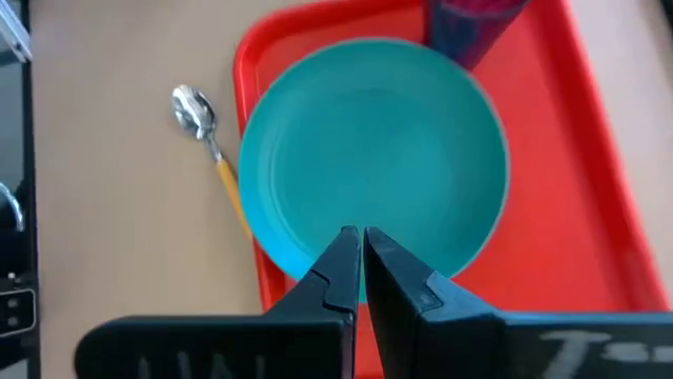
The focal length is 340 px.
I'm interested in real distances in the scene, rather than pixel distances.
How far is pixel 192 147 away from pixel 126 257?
0.142 meters

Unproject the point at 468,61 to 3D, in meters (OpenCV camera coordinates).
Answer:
(0.130, -0.126, 0.335)

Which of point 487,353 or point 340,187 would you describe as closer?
point 487,353

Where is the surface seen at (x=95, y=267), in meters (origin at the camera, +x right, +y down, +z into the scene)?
(-0.270, 0.088, 0.382)

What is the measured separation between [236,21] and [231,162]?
0.566 feet

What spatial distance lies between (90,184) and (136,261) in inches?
4.34

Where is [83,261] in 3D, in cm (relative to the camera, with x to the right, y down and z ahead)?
(-28.5, 8.1, 38.5)

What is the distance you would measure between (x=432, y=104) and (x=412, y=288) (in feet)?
0.991

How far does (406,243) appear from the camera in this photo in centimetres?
32.8

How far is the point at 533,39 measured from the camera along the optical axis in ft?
1.175

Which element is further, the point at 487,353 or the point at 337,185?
the point at 337,185

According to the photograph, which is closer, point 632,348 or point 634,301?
point 632,348

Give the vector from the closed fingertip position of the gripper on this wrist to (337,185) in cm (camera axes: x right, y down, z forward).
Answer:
(-0.9, -2.3, 23.5)

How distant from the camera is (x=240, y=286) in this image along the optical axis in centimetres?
35.8

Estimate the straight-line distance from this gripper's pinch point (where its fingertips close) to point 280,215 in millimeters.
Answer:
235

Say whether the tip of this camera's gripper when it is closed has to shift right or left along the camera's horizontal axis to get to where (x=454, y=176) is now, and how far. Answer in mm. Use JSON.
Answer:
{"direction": "right", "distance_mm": 105}

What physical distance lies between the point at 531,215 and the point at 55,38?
60.4 centimetres

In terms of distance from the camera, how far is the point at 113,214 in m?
0.389

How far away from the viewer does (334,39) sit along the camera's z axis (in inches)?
15.13

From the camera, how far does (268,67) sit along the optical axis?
0.389 m

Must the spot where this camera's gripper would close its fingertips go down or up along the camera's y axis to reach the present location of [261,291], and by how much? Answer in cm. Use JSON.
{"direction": "down", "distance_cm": 8.0}

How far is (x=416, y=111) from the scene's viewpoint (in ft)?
1.126

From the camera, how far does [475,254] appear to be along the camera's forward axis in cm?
30.0

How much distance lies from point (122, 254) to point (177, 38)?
262mm

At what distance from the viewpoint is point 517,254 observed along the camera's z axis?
0.329 m
